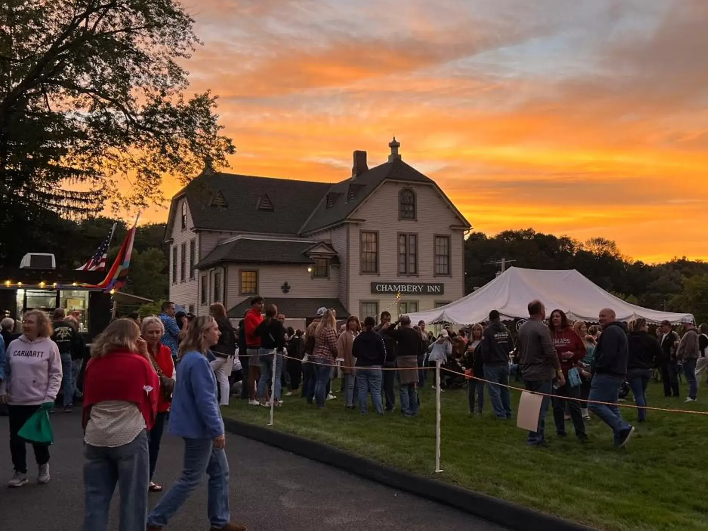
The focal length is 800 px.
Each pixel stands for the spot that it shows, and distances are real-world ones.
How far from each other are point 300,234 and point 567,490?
4063 cm

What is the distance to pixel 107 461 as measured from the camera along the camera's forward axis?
5468 millimetres

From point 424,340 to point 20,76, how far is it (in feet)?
52.3

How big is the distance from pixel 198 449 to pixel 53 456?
16.5 ft

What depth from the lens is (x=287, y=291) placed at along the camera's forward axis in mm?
42578

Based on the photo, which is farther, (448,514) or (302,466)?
(302,466)

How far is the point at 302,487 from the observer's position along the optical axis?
27.6 ft

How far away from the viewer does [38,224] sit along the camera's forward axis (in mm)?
38493

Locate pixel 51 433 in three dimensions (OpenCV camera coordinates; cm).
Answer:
(-297, 166, 809)

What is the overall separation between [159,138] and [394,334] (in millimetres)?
17097

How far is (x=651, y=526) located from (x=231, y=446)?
6.57 meters

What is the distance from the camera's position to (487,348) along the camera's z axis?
44.7 feet

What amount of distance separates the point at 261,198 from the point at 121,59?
67.3 ft

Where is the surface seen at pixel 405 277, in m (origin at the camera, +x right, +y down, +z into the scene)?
(2.84, 0.67, 43.47)

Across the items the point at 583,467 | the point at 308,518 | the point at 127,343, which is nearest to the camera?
the point at 127,343

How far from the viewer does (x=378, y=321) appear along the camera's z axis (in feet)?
136

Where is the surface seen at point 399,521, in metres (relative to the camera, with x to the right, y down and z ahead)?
(0.40, 2.22, 6.91)

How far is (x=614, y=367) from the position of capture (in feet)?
34.7

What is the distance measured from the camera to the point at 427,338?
26.3 metres

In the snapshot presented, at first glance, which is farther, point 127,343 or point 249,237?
point 249,237

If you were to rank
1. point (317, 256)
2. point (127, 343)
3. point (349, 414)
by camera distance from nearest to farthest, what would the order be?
point (127, 343) < point (349, 414) < point (317, 256)

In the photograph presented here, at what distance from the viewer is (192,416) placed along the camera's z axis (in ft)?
20.0
